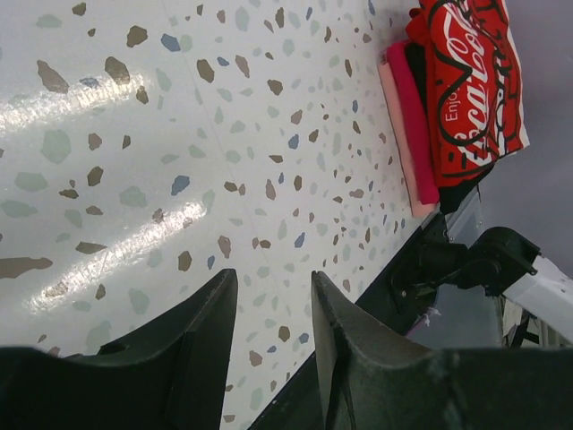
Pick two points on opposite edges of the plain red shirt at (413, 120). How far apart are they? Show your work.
True size: about 22.2 cm
Edge pixels: (396, 43), (431, 203)
Size in the image = sqrt((431 - 396)^2 + (203 - 43)^2) = 164 px
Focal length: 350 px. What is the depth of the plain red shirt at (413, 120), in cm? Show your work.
Distance = focal length * true size / size in the image = 350 * 22.2 / 164 = 47.4 cm
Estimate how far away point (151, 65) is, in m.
0.25
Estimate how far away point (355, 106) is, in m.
0.43
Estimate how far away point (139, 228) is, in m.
0.25
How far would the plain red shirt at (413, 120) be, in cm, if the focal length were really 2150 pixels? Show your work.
Distance = focal length * true size / size in the image = 2150 * 22.2 / 164 = 291.0 cm
